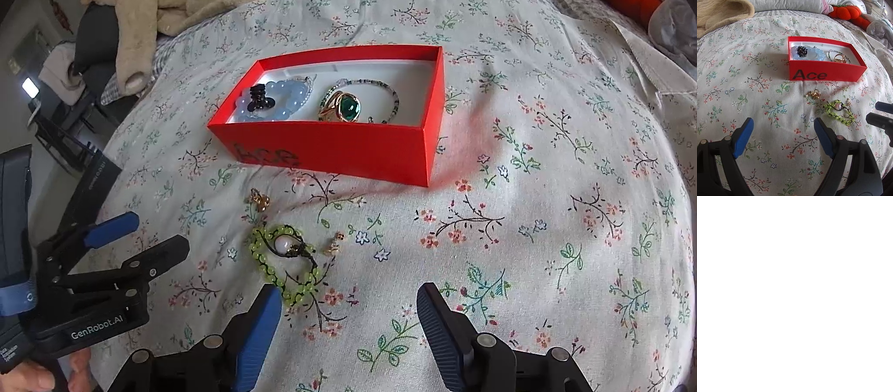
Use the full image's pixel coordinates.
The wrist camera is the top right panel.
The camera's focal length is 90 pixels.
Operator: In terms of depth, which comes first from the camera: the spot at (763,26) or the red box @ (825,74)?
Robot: the red box @ (825,74)
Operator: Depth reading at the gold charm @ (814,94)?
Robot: 18.1 centimetres
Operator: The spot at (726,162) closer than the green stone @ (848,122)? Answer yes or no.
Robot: yes
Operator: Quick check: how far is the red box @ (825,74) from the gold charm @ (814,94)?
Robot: 4.8 centimetres
